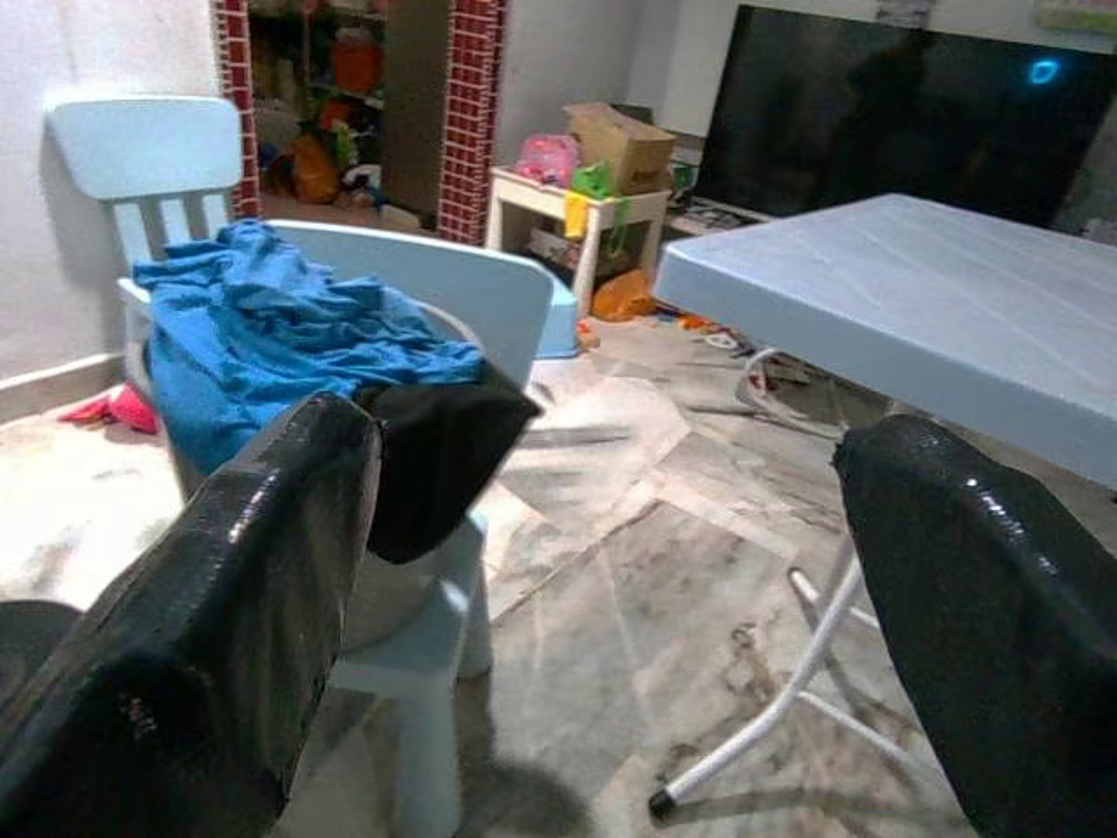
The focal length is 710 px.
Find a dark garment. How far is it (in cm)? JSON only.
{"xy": [438, 446], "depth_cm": 58.1}
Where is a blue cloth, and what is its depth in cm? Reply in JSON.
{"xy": [264, 341], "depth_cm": 57.6}
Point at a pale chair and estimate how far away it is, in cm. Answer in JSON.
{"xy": [458, 288], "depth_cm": 86.0}
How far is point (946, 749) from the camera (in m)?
0.081
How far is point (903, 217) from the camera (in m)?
0.916
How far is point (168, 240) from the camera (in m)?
1.578
